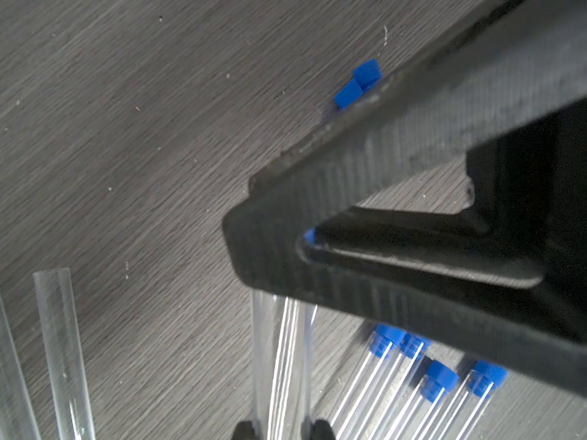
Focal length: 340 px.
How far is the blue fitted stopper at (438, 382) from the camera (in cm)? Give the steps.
Real span ≈ 2.1 cm
Opposite edges: (428, 399), (448, 367)
Span in the image = √((448 - 428)² + (399 - 367)²) = 38 px
Distance from the camera = focal length × real span / span in the image = 340 × 2.1 / 38 = 18.8 cm
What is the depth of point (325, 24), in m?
0.207
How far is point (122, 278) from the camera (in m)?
0.181
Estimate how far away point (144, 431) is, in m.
0.178
